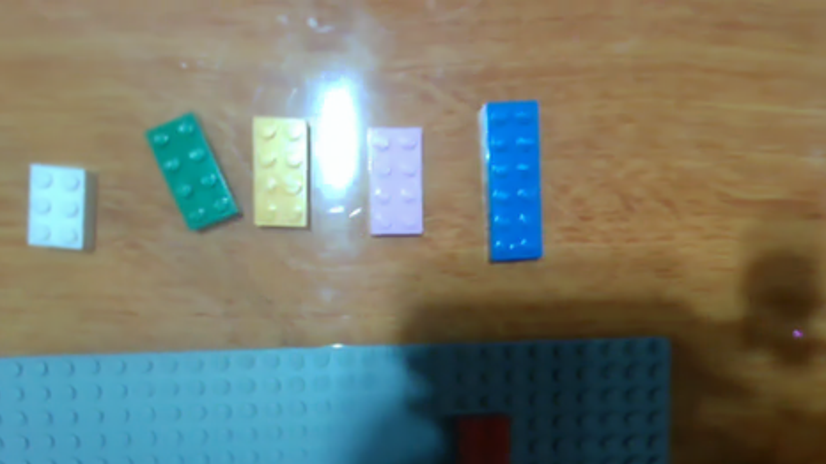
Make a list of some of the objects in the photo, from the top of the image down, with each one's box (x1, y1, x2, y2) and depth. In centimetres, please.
1. blue lego brick: [480, 101, 542, 262]; 24.7 cm
2. lime green lego brick: [147, 113, 239, 230]; 24.3 cm
3. yellow lego brick: [253, 117, 308, 227]; 24.4 cm
4. white lego brick: [28, 165, 90, 250]; 24.2 cm

